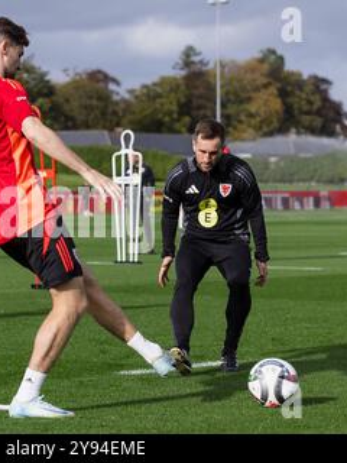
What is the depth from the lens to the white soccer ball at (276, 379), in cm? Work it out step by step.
Opposite edges: (247, 382), (299, 382)
Real size parallel to the image plane: about 30.0 cm
Size in pixels = 299 - 247 = 52 px
Focal length: about 1340 px
Depth = focal length * real size / size in pixels = 1340 * 30.0 / 52 = 773.1 cm
